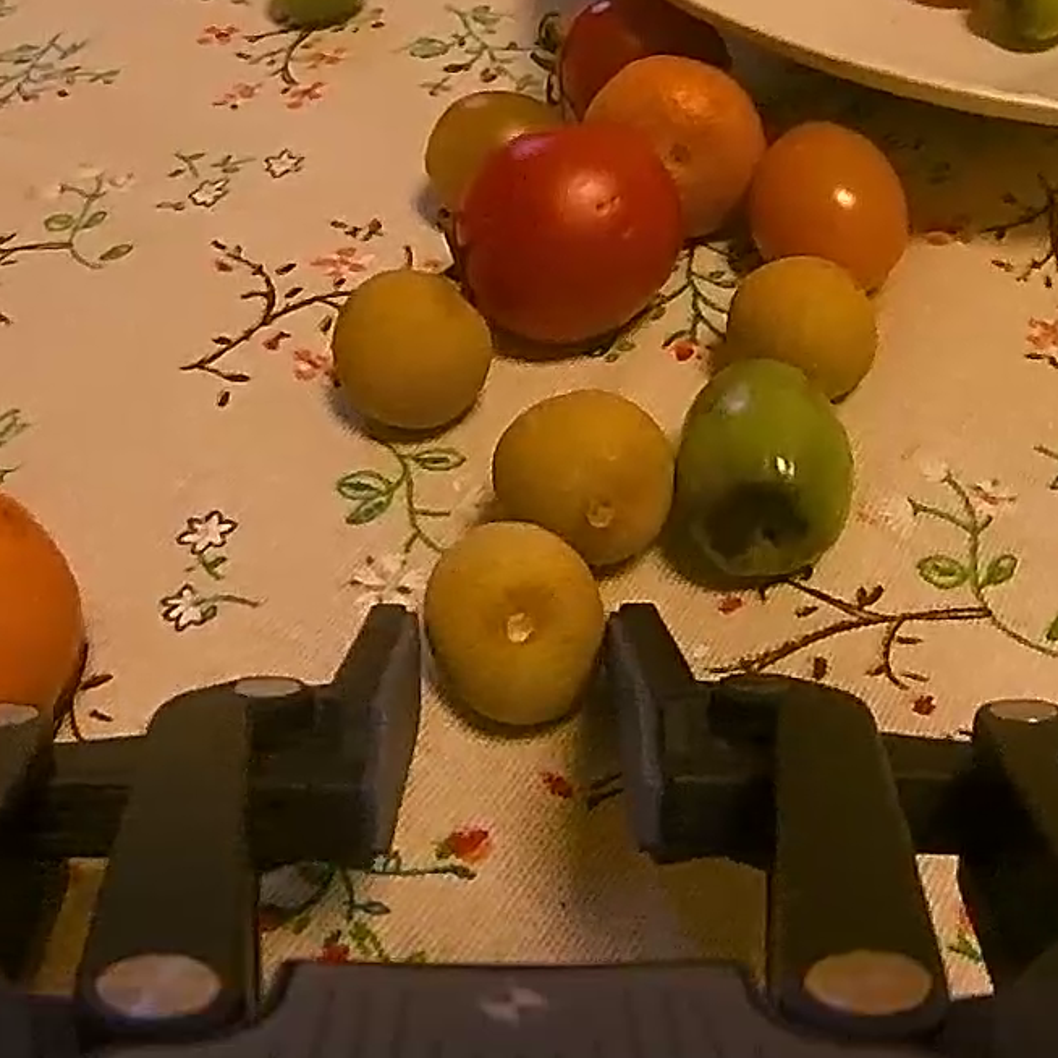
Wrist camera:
[request] If a level laser beam moves downward across the image from its top, which of the green fruit at (765, 455) or the red tomato at (568, 228) does it cross first?
[reply] the red tomato
[request] From the camera's view, which way should the red tomato at (568, 228) be slid if it is meant to get closer to the green fruit at (765, 455) sideways: left or right?
[reply] right
[request] Because of the green fruit at (765, 455), which side of the frame is the safe lane, right or left?
[reply] left
